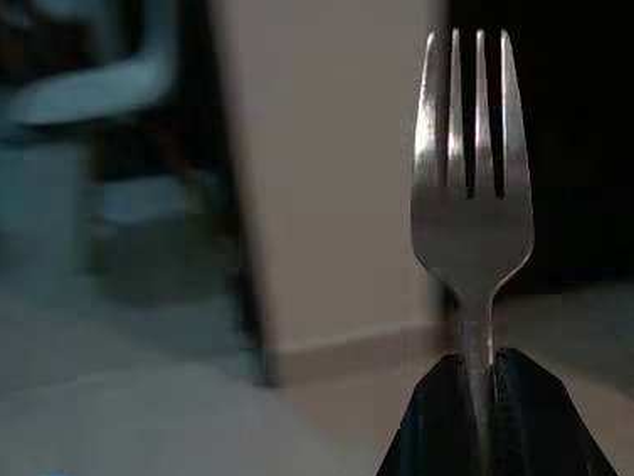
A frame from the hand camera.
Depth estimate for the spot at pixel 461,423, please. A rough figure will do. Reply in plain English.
The camera is separated from the spot at pixel 461,423 by 8 centimetres.
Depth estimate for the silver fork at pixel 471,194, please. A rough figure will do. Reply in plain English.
The camera is separated from the silver fork at pixel 471,194 by 12 centimetres.
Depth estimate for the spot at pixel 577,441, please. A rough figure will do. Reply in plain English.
The camera is separated from the spot at pixel 577,441 by 8 centimetres.
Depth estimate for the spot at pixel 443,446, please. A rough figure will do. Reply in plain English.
The camera is separated from the spot at pixel 443,446 by 8 centimetres.
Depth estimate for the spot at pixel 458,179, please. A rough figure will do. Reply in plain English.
The camera is separated from the spot at pixel 458,179 by 12 centimetres.
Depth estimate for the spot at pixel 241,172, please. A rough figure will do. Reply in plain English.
The camera is separated from the spot at pixel 241,172 by 104 centimetres.
